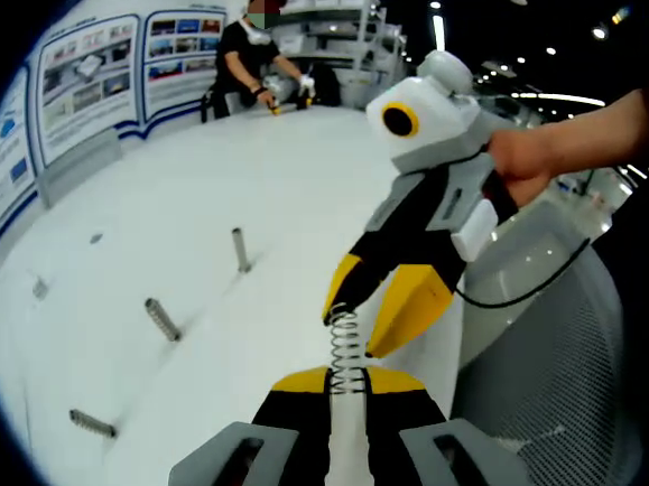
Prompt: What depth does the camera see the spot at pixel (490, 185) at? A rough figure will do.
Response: I'd say 11 cm.

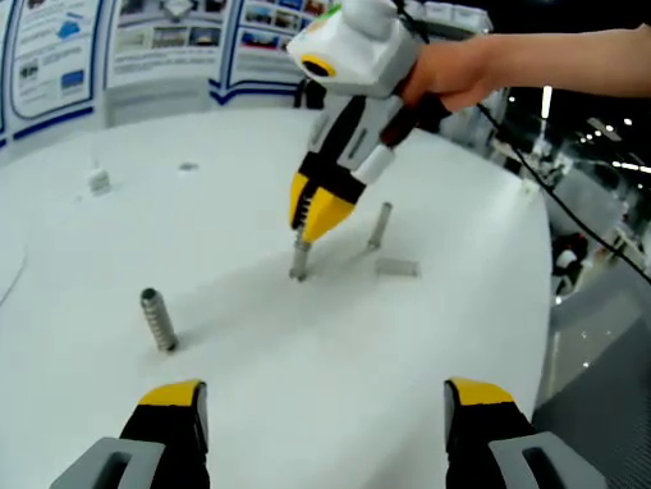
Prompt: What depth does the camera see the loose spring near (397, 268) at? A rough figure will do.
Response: I'd say 30 cm.

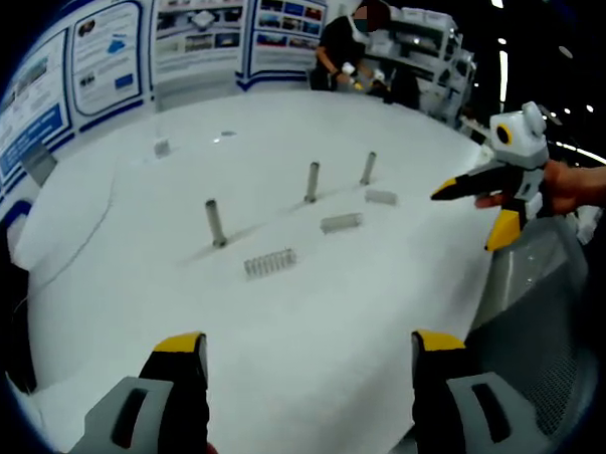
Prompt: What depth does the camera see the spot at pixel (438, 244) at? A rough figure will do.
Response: I'd say 27 cm.

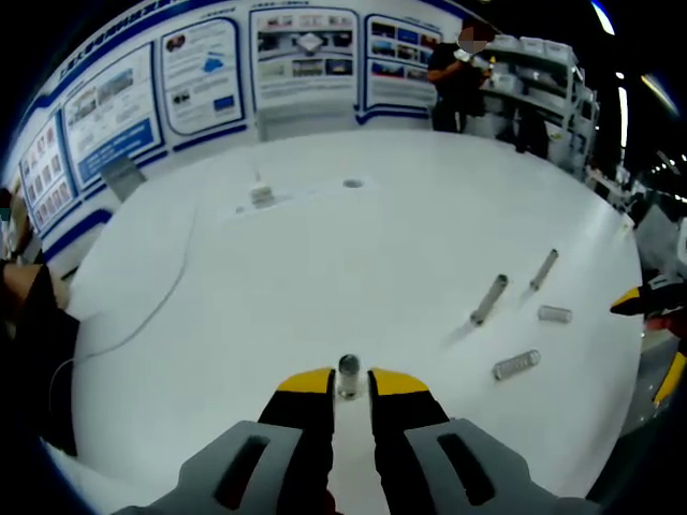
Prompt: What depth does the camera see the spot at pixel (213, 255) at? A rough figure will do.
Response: I'd say 26 cm.

